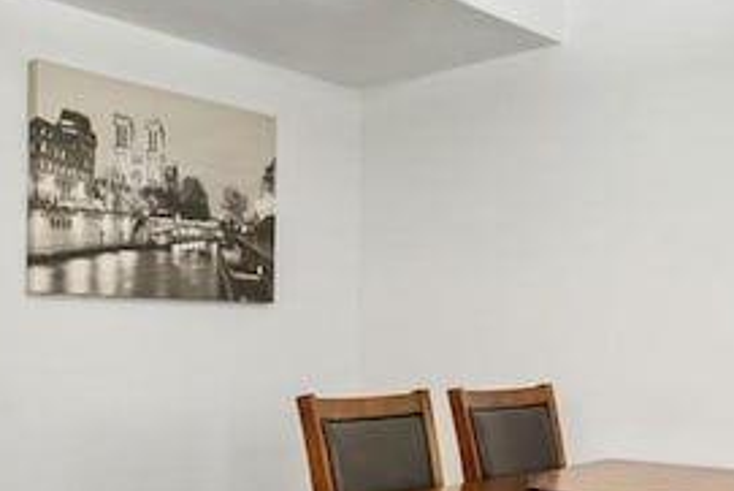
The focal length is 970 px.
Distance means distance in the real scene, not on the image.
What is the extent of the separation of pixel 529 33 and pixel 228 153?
0.93 m

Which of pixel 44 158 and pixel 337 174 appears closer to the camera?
pixel 44 158

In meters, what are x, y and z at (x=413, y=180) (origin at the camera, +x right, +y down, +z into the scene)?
(0.14, -0.21, 3.36)

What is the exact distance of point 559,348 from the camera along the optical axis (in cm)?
300

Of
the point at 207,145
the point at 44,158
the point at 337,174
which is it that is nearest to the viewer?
the point at 44,158

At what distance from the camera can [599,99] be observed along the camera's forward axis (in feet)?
9.79

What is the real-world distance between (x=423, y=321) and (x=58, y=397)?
4.33ft

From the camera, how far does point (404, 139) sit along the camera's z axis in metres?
3.40

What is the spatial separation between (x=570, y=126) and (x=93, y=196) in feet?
4.68

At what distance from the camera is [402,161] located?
3.40 meters

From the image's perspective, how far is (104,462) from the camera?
8.31 ft

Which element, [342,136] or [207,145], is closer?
[207,145]

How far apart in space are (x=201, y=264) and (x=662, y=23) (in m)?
1.44

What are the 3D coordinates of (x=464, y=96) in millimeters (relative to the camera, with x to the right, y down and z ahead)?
(301, -472, 3274)

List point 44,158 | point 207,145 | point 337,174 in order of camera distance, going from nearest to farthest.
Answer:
point 44,158, point 207,145, point 337,174

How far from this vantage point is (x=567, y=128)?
305 centimetres

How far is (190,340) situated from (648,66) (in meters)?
1.50

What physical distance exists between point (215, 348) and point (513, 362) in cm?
93

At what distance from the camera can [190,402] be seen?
2807 mm

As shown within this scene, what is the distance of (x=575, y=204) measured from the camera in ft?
9.86

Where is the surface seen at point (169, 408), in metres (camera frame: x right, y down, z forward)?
(-0.57, 0.47, 2.74)

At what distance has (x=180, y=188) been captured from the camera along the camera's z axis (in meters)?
2.80

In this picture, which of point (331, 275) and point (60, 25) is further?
point (331, 275)
